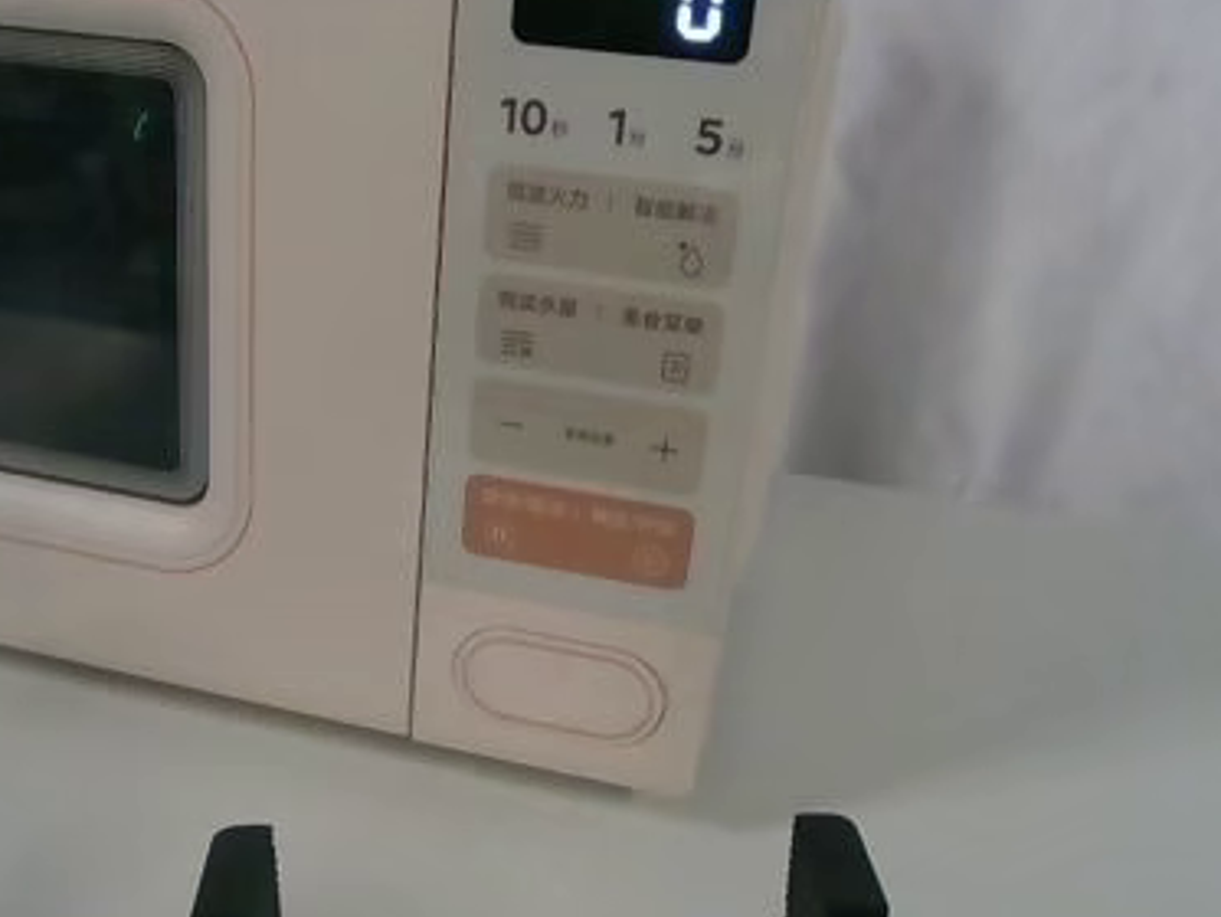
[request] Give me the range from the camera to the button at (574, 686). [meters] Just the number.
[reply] 0.348
